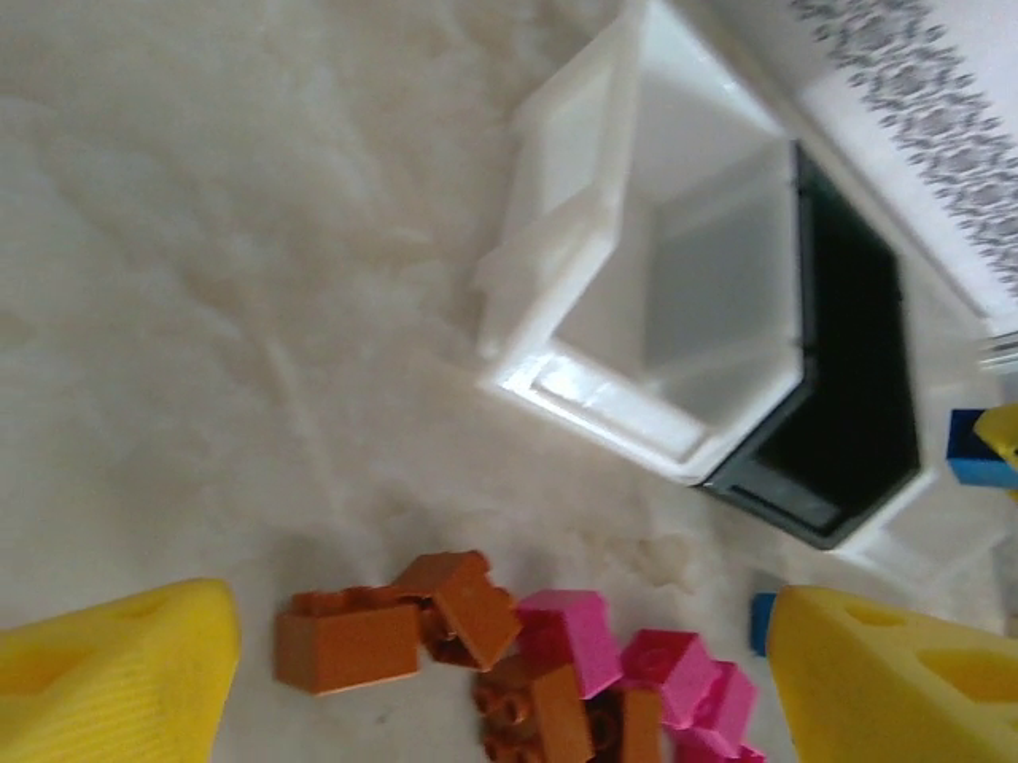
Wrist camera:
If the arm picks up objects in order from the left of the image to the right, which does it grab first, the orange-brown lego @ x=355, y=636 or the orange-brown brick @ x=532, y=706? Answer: the orange-brown lego
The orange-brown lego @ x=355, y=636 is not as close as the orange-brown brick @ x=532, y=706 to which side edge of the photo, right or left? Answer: right
